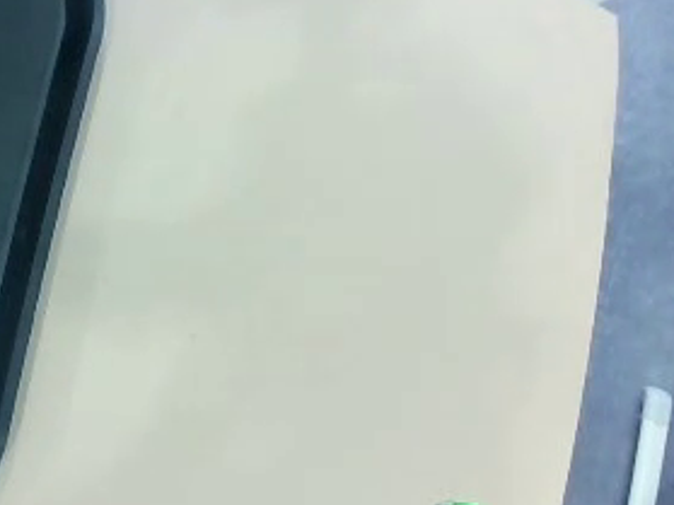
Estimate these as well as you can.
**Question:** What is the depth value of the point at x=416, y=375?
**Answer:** about 14.5 in

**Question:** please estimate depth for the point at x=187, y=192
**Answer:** about 13.3 in

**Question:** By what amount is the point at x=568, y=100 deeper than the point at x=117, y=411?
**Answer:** about 4.0 in

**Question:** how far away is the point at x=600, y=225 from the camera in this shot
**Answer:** about 16.5 in

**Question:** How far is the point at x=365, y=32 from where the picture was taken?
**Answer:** about 14.9 in

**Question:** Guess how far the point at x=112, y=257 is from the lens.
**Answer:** about 12.7 in

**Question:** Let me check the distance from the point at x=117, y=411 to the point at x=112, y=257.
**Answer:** about 2.3 in

